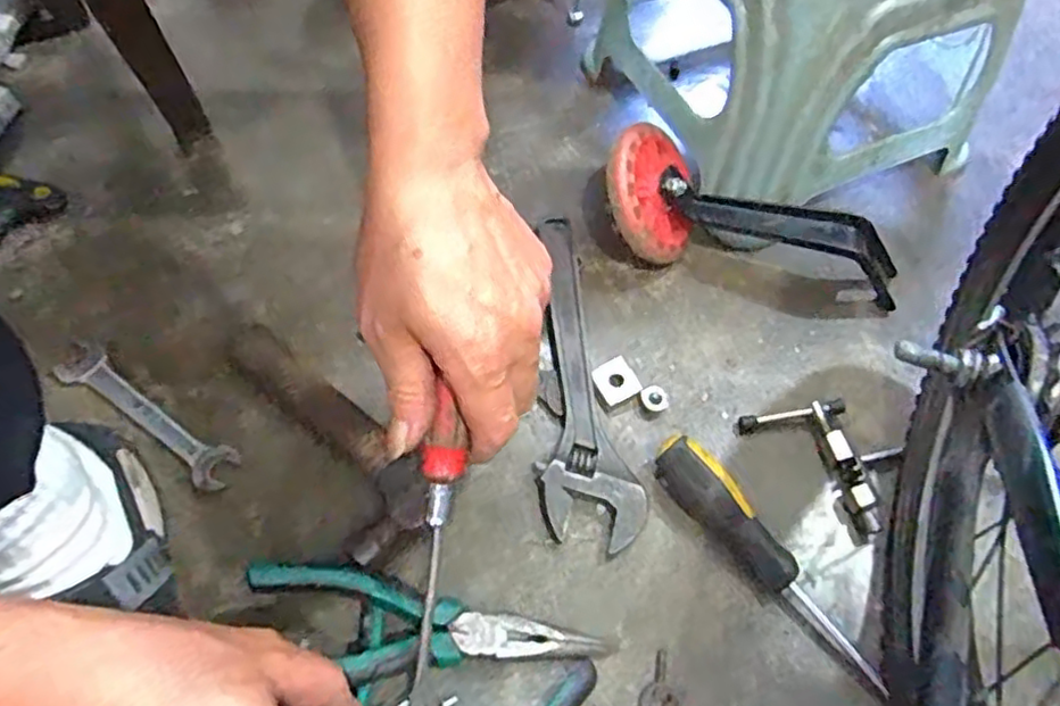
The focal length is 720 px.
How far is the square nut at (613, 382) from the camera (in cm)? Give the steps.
Edge pixels: (604, 362), (626, 403)
Real span parallel to the image plane ≈ 3.1 cm
Span in the image = √((626 - 604)² + (403 - 362)²) = 47 px
Depth = focal length · real span / span in the image = 720 · 3.1 / 47 = 47.5 cm
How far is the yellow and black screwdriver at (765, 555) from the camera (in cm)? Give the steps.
Edge pixels: (658, 453), (885, 692)
Real span parallel to the image plane ≈ 18.8 cm
Span in the image = √((885 - 658)² + (692 - 453)²) = 330 px
Depth = focal length · real span / span in the image = 720 · 18.8 / 330 = 41.0 cm
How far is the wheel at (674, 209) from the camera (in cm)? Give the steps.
Edge pixels: (605, 174), (894, 303)
Real span parallel to the image plane ≈ 23.8 cm
Span in the image = √((894 - 605)² + (303 - 174)²) = 316 px
Depth = focal length · real span / span in the image = 720 · 23.8 / 316 = 54.2 cm
